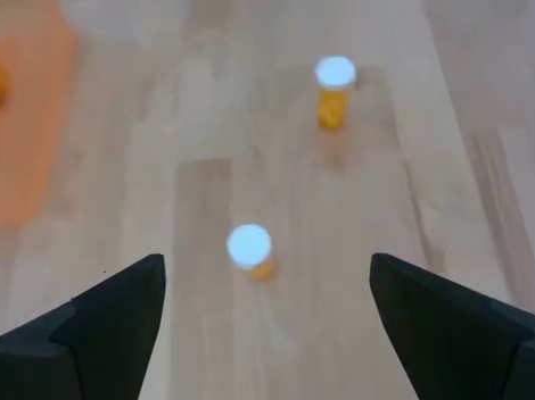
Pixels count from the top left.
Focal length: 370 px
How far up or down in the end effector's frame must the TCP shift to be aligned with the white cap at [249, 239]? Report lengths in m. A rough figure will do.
Move the gripper 0.04 metres down.
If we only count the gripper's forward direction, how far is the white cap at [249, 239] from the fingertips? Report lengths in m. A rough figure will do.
About 0.11 metres, forward only.
